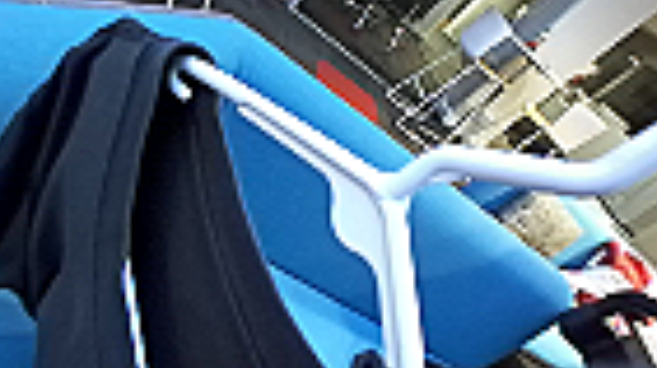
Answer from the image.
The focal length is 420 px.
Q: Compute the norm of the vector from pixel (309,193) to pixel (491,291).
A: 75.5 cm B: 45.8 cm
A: B
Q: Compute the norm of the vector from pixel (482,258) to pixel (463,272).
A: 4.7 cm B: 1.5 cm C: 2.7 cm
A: A
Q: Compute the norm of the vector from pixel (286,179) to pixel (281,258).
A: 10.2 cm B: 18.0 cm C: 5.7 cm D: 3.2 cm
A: B
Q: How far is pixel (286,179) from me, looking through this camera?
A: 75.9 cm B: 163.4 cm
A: A
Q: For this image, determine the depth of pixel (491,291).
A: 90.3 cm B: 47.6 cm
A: A
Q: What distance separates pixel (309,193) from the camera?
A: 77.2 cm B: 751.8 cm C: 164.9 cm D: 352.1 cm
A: A
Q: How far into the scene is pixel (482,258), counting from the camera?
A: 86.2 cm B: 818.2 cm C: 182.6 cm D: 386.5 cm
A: A
